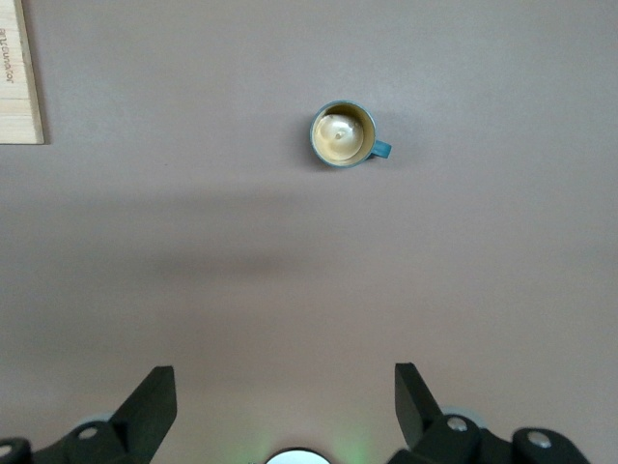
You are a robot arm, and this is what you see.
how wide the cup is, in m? To fit around the cup, the fingers should spread 0.091 m.
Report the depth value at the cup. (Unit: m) The cup has a depth from the camera of 0.553 m.
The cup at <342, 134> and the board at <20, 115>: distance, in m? The distance from the cup at <342, 134> to the board at <20, 115> is 0.473 m.
